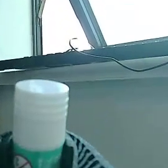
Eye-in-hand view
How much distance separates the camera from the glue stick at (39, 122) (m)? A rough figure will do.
Roughly 0.10 meters.
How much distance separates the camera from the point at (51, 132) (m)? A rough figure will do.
Roughly 0.11 meters.
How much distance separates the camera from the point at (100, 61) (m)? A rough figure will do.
Roughly 0.46 meters.
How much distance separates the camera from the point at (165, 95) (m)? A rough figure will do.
Roughly 0.43 meters.
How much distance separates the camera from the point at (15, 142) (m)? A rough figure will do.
Roughly 0.11 meters.
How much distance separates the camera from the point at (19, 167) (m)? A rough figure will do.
Roughly 0.11 meters.
